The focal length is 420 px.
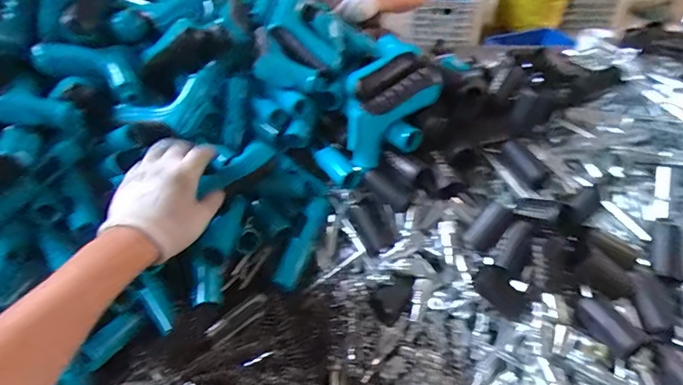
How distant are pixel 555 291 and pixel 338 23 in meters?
0.436

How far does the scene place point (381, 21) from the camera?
144.6 cm

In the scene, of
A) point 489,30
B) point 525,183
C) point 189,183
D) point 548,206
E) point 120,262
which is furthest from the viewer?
point 489,30

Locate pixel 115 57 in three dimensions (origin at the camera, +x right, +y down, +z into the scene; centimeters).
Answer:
(-28.4, -17.0, 53.2)

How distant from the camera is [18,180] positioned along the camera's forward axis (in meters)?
0.466

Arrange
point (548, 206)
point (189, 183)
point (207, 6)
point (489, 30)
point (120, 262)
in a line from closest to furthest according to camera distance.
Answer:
point (120, 262)
point (189, 183)
point (548, 206)
point (207, 6)
point (489, 30)

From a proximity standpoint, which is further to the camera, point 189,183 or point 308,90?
point 308,90

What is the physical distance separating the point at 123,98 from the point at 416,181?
1.236 feet

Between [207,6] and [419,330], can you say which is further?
[207,6]

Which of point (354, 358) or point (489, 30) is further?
point (489, 30)

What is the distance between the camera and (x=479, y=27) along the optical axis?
235.3 centimetres

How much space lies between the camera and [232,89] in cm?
55.6

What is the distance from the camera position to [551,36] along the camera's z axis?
233.2 centimetres

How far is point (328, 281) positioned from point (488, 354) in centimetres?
19.7

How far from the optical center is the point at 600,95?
23.38 inches

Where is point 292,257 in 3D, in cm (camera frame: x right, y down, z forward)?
(-5.9, 7.8, 51.1)

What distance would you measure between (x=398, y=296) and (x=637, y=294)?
0.252 metres

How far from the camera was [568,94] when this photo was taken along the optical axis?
1.980ft

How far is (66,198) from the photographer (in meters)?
0.489

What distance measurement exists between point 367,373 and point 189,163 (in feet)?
0.980

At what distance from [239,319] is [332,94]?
306 millimetres

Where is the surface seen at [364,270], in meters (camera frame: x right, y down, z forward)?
(0.029, 0.097, 0.528)

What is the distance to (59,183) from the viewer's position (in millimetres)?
492
